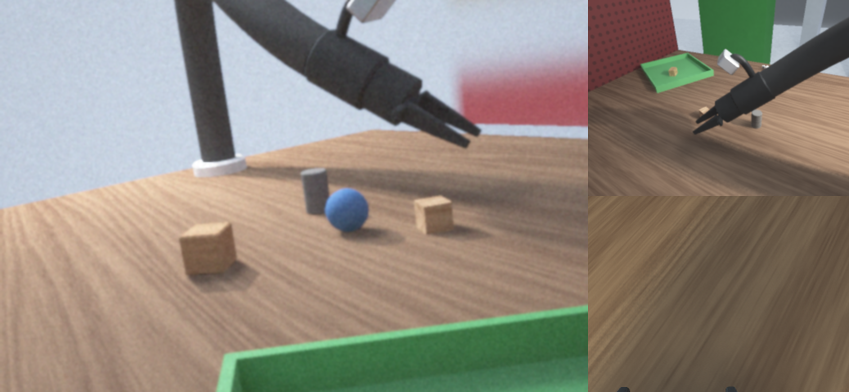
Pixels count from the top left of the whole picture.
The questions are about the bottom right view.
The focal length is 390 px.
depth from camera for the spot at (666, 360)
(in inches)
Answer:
9.1 in
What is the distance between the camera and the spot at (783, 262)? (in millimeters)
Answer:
281 mm
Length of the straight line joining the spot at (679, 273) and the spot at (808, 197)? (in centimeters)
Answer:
13.3 cm
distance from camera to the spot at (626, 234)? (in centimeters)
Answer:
31.5 cm
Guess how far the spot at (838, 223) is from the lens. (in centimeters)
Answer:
30.5 cm
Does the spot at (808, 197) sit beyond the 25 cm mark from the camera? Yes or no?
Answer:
yes
